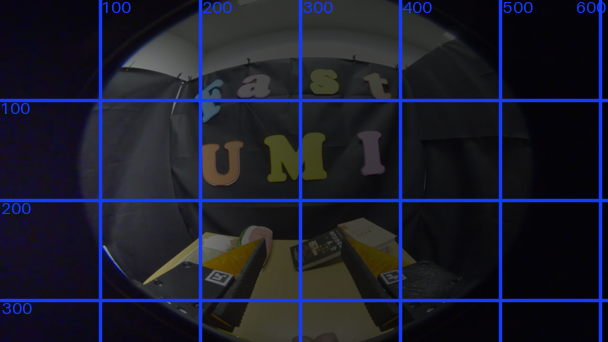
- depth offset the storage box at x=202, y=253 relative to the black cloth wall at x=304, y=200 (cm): -49.2
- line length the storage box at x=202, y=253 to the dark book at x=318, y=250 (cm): 49.0
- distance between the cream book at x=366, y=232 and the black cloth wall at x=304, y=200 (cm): 43.3
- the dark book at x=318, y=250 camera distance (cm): 56.9
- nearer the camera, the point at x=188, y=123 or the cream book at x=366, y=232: cream book at x=366, y=232
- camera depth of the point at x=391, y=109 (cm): 86.9
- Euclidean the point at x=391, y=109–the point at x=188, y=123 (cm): 149.2
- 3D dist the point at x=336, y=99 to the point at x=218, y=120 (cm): 81.1
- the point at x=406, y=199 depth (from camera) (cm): 89.8
